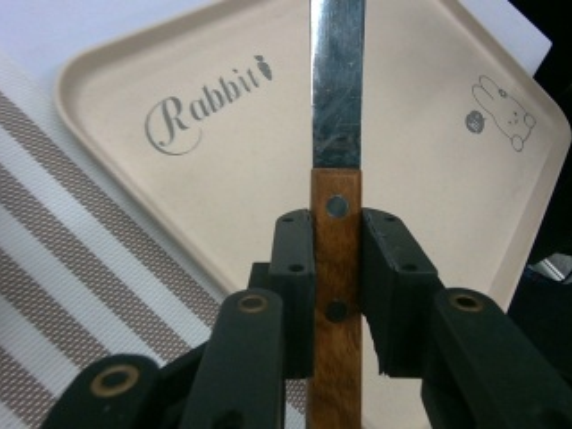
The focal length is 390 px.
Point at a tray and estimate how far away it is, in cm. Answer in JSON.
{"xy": [185, 97], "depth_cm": 21.4}
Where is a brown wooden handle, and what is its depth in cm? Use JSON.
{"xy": [333, 404], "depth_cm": 9.1}
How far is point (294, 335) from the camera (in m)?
0.072
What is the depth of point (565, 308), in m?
0.296
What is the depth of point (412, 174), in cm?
27.0
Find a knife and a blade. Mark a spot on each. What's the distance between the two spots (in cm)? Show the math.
Knife: at (336, 202), depth ≈ 8.9 cm
Blade: at (344, 84), depth ≈ 9.3 cm
Difference across the image ≈ 2.8 cm
Depth difference = 9.3 − 8.9 = 0.4 cm
Straight-line distance = √(difference across the image² + depth difference²) = √(2.8² + 0.4²) = 2.8 cm
